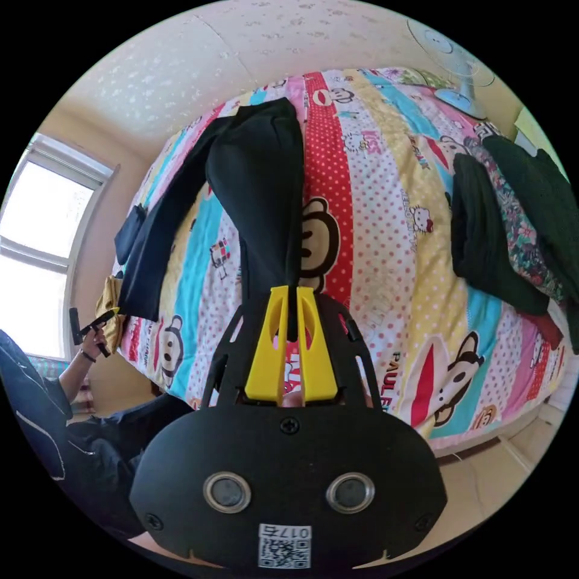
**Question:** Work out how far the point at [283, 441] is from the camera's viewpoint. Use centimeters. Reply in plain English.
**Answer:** The point at [283, 441] has a depth from the camera of 3.9 cm.

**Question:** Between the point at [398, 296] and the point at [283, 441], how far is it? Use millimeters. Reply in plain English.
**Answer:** The 3D distance between the point at [283, 441] and the point at [398, 296] comes to 229 mm.

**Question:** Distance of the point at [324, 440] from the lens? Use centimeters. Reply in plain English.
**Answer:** The depth of the point at [324, 440] is 3.9 cm.

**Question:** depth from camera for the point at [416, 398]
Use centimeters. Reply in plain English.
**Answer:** The point at [416, 398] lies at roughly 16.2 cm from the camera.

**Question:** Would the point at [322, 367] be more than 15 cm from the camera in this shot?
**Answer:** Nope.

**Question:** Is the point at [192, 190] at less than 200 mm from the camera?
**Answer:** Nope.

